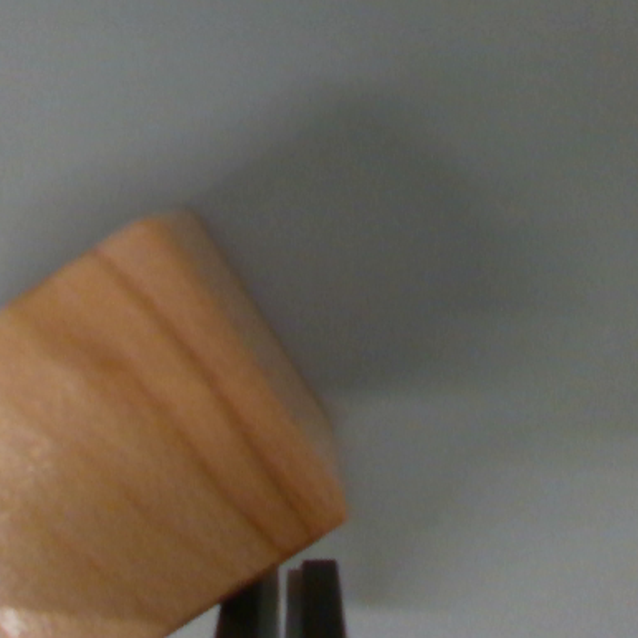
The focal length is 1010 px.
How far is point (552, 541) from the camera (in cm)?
16.6
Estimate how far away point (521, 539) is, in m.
0.166
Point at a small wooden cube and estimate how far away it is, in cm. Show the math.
Position in the image: (108, 455)
Edges: (11, 303), (208, 607)
Size in the image = √((208 − 11)² + (607 − 303)²) = 362 px
Actual size ≈ 4.4 cm
Depth = focal length × actual size / size in the image = 1010 × 4.4 / 362 = 12.3 cm
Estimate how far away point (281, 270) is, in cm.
16.1
